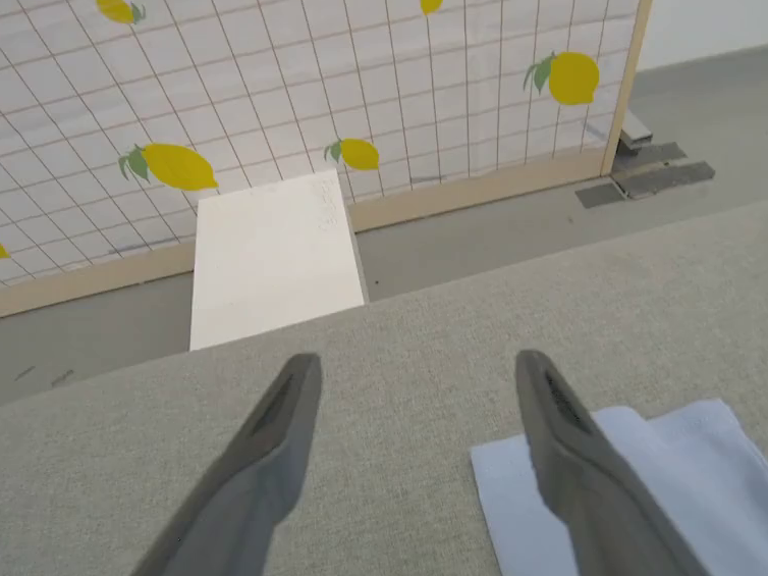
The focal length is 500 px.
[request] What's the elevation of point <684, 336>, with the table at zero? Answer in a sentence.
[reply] It's 0.0 centimetres up.
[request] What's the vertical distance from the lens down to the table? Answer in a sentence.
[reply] It's 24.5 centimetres up.
